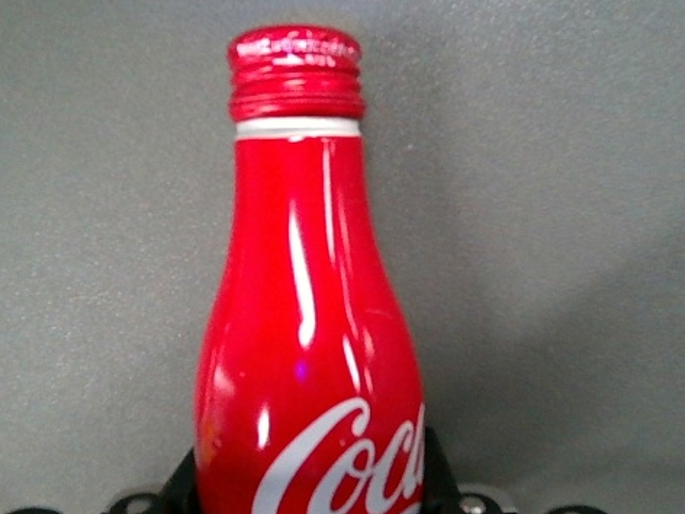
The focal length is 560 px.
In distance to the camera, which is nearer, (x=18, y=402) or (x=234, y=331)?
(x=234, y=331)

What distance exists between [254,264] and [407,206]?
0.052 meters

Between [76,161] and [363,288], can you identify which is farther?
[76,161]

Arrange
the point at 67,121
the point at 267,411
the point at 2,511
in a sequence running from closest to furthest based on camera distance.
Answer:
the point at 267,411 → the point at 67,121 → the point at 2,511

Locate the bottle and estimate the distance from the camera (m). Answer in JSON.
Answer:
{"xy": [311, 392], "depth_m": 0.102}

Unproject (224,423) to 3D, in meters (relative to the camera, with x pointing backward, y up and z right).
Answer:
(-0.107, -0.032, -0.023)

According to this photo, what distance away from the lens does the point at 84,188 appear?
0.515 feet

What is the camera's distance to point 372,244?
115mm

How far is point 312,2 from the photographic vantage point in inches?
5.54

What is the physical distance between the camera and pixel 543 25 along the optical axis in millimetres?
133

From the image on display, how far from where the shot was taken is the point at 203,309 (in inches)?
6.17

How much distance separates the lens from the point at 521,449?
0.487 feet

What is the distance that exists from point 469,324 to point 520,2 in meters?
0.080

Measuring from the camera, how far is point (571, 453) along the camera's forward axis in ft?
0.481

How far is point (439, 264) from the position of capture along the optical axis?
145 mm

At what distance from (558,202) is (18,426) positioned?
171 mm

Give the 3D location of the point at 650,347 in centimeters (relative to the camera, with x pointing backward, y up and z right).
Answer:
(-14.0, -2.3, 7.8)

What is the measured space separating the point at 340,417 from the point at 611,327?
3.12 inches
